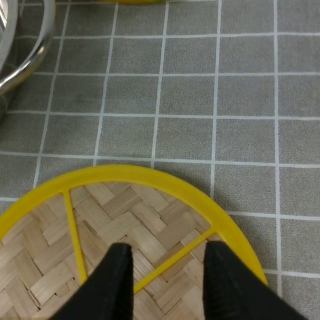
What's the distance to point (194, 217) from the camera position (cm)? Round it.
29 centimetres.

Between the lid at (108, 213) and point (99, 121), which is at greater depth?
Point (99, 121).

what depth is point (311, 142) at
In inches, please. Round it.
12 inches.

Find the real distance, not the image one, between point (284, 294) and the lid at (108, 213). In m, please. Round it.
0.14 metres.

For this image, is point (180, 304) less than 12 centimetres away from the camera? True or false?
False.

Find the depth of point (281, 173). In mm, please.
310 millimetres.

